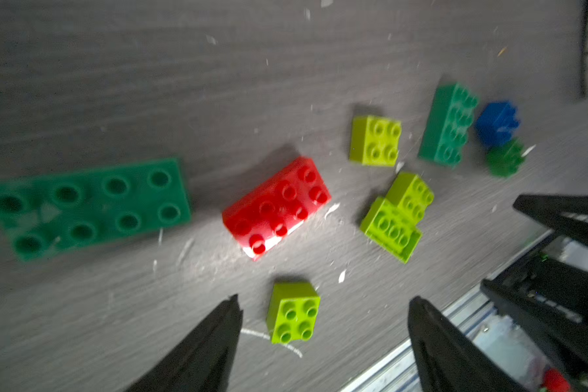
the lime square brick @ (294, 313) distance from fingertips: 7.0 cm.
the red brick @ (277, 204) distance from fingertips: 6.4 cm.
